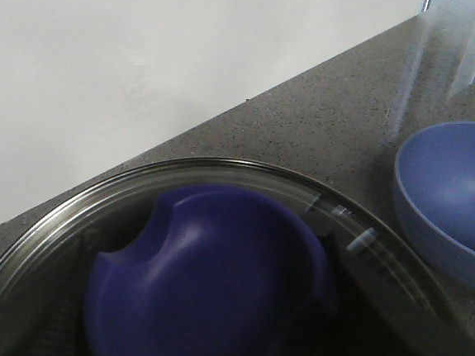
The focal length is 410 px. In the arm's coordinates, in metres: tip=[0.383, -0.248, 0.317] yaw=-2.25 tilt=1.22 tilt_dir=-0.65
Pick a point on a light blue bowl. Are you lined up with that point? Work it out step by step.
Light blue bowl: pixel (435, 160)
Spot straight below the gripper: (209, 260)
Gap right in the image ≈ 0.181 m
Gap up in the image ≈ 0.181 m
Image right, in the arm's axes = (cos(yaw), sin(yaw)) = (cos(-2.25), sin(-2.25)) = (-0.628, -0.778)
Image up, in the arm's axes = (-sin(yaw), cos(yaw)) = (0.778, -0.628)
Move = gap right × image right + gap up × image up = 0.181 × (-0.628, -0.778) + 0.181 × (0.778, -0.628) = (0.027, -0.254) m
Target = tip + move = (0.383, -0.248) + (0.027, -0.254) = (0.410, -0.502) m
Distance to move = √(0.027² + (-0.254)²) = 0.255 m
Lined up (within 0.02 m)? 0.255 ≥ 0.02, so no
